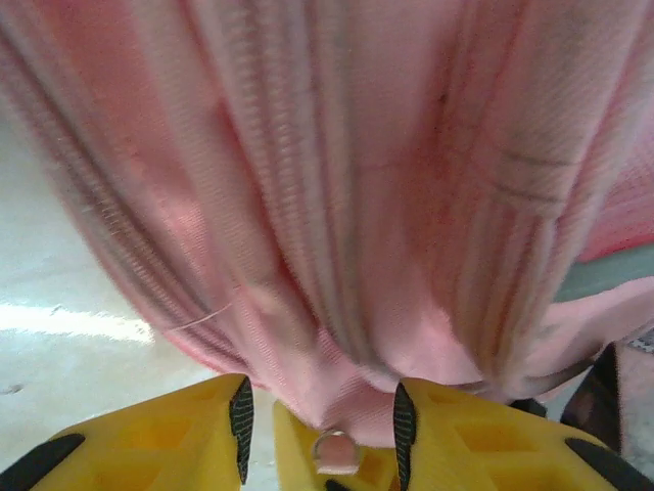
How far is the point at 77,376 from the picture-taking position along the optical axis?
0.143 metres

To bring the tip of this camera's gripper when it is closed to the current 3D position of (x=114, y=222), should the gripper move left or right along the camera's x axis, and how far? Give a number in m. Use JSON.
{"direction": "left", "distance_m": 0.047}

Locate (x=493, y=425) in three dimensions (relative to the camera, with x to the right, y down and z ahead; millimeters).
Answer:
(30, 32, 71)

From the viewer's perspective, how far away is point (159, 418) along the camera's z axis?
0.071 meters

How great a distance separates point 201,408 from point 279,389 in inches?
1.67

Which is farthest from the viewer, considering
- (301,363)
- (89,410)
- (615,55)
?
(89,410)

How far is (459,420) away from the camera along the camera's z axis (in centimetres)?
7.0

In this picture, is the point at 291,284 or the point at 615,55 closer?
the point at 615,55

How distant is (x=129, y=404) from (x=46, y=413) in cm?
2.9

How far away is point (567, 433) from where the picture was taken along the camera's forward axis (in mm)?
65

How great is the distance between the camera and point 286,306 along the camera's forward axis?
0.093 m

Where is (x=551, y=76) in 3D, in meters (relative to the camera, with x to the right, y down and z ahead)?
(0.035, -0.026, 0.061)

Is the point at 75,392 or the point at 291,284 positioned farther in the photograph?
the point at 75,392

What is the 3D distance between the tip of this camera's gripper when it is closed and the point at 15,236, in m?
0.101

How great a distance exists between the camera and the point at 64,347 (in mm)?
137

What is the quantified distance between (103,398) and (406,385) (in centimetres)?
12.6

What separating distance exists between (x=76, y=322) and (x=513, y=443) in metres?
0.135

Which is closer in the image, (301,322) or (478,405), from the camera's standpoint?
(478,405)

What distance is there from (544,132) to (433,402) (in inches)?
2.04

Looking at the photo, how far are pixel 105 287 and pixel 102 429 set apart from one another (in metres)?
0.084

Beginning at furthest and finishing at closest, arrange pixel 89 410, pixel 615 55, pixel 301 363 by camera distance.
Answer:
pixel 89 410
pixel 301 363
pixel 615 55

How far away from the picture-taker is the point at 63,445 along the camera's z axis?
0.060 meters

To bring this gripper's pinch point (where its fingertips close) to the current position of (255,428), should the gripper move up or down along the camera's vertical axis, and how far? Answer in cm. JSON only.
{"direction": "down", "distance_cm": 6.5}

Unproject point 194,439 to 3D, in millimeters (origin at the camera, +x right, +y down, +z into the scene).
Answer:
(-20, 31, 63)

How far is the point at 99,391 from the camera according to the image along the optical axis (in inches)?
5.94

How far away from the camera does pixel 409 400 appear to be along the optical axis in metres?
0.082

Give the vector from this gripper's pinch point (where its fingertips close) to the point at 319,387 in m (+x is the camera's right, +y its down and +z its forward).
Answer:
(-0.003, 0.004, 0.017)
